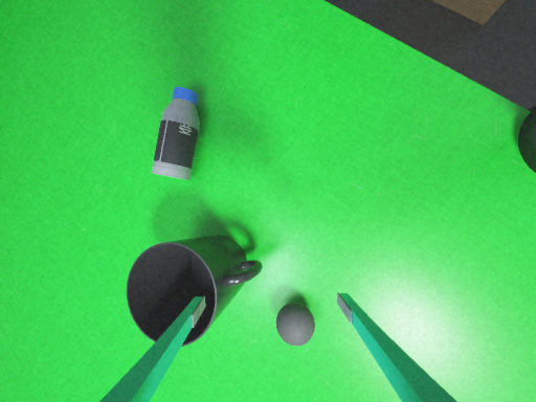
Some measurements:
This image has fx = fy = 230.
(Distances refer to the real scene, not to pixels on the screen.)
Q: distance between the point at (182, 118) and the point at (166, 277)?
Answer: 187 millimeters
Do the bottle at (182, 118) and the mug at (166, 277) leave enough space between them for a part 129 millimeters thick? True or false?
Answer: false
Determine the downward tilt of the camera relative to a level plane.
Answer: 77 degrees
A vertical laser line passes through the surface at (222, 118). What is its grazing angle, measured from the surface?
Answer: 90 degrees
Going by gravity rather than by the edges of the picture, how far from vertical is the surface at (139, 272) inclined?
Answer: 2 degrees
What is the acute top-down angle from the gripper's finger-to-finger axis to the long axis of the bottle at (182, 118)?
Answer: 78 degrees
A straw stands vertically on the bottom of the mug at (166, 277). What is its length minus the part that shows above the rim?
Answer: 98 millimeters
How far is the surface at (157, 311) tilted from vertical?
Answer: 2 degrees
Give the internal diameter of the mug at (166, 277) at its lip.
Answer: 88 millimeters
